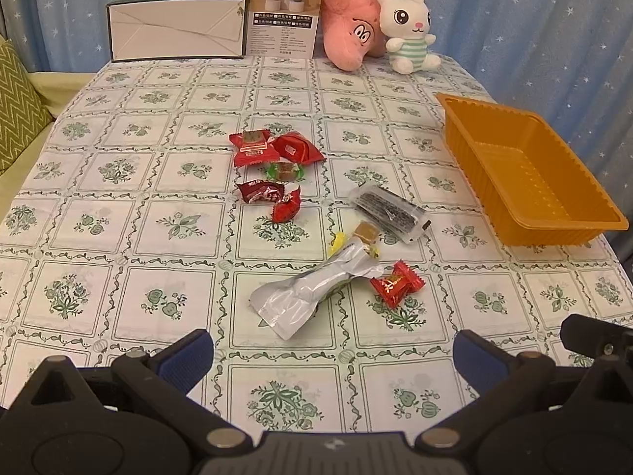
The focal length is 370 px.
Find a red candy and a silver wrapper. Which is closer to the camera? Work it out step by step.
Red candy: at (254, 149), depth ≈ 39.3 cm
Silver wrapper: at (284, 304), depth ≈ 28.6 cm
Comparison: 28.6 < 39.3
Closer: silver wrapper
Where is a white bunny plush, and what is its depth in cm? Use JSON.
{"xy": [404, 18], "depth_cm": 58.4}
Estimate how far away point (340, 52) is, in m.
0.603
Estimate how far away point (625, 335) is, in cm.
12.0
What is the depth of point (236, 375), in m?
0.256
